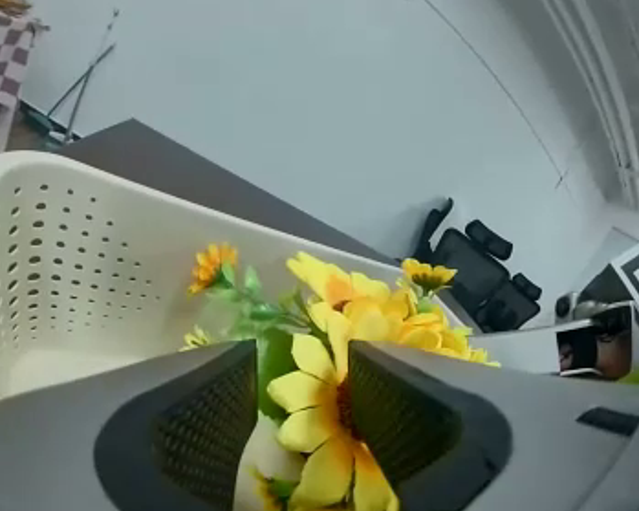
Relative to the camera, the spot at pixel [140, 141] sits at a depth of 0.4 m.
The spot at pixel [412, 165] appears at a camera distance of 1.8 m.
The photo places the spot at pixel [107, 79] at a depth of 1.1 m.
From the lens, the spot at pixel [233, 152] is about 1.5 m away.
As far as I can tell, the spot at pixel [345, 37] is 1.3 m from the camera.
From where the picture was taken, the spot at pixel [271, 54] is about 1.3 m away.
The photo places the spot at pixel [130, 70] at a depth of 1.1 m.
